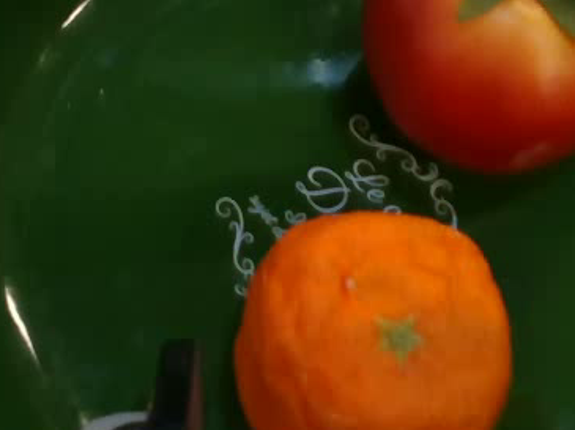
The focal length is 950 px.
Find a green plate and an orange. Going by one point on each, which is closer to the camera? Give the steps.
Green plate: pixel (90, 139), depth ≈ 26.3 cm
Orange: pixel (372, 345), depth ≈ 19.6 cm
Compare the depths: 19.6 < 26.3
Closer: orange
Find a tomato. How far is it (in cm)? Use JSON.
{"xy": [520, 7], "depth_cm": 20.9}
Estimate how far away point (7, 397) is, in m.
0.229
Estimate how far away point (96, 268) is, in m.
0.250
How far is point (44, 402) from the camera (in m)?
0.234
